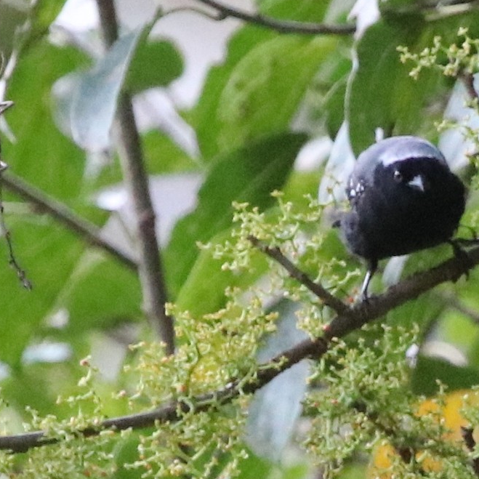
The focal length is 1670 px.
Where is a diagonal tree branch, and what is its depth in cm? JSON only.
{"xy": [225, 7], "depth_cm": 76.9}
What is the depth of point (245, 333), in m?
0.600
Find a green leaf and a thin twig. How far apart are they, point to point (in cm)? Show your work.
Green leaf: at (225, 190), depth ≈ 82.4 cm
Thin twig: at (131, 158), depth ≈ 84.6 cm
Gap in the image plane ≈ 5.2 cm
Depth gap = 84.6 − 82.4 = 2.2 cm
Straight-line distance = √(gap in the image plane² + depth gap²) = √(5.2² + 2.2²) = 5.6 cm
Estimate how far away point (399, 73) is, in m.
0.733
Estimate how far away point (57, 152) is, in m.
0.923
